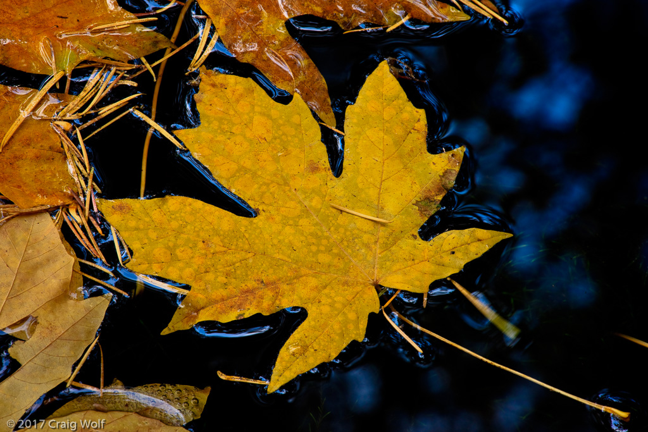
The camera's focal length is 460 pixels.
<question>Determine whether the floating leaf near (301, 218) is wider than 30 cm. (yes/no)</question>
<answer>no</answer>
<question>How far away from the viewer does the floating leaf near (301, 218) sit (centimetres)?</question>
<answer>That's 22.8 cm.</answer>
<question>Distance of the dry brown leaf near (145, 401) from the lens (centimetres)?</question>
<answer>It's about 25.9 cm away.</answer>
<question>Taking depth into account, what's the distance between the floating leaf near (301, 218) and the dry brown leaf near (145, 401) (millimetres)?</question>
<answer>Best guess: 139 mm.</answer>
